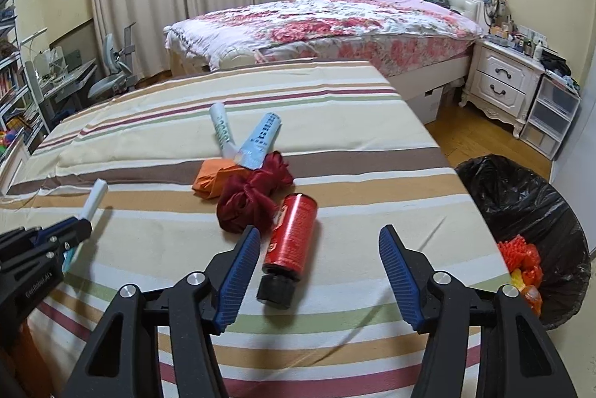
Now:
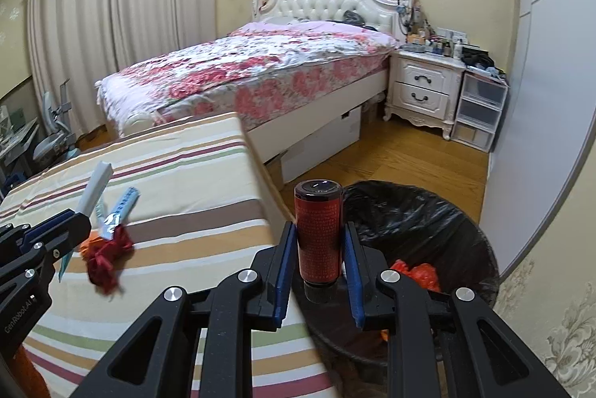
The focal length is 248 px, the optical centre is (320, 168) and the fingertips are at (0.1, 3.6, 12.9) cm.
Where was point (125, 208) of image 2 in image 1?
[269, 134]
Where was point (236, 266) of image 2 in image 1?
[443, 214]
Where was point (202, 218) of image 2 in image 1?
[384, 158]
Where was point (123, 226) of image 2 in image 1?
[280, 155]
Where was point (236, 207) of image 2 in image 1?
[422, 152]
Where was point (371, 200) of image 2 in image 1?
[499, 174]
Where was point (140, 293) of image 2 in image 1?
[331, 241]
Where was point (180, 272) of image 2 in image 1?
[375, 216]
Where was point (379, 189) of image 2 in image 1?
[504, 166]
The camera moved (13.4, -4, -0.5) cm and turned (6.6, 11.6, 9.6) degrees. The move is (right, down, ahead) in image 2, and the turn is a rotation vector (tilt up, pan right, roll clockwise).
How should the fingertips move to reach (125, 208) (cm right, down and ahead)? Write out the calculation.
Match in image 1: (269, 134)
Lens distortion: too large to triangulate
Estimated depth ≈ 22.0 cm
Right of the camera ≈ -22.9 cm
Down from the camera ≈ 4.6 cm
Offset = (right, down, depth) − fingertips = (-22.9, 4.6, 22.0) − (0.1, 3.6, 12.9) = (-23.0, 1.0, 9.1) cm
Between the fingers? no
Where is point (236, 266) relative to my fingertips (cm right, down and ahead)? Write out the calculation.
Match in image 1: (443, 214)
Lens distortion: too large to triangulate
Estimated depth ≈ 18.5 cm
Right of the camera ≈ -6.9 cm
Down from the camera ≈ 8.1 cm
Offset = (right, down, depth) − fingertips = (-6.9, 8.1, 18.5) − (0.1, 3.6, 12.9) = (-7.0, 4.5, 5.6) cm
Between the fingers? no
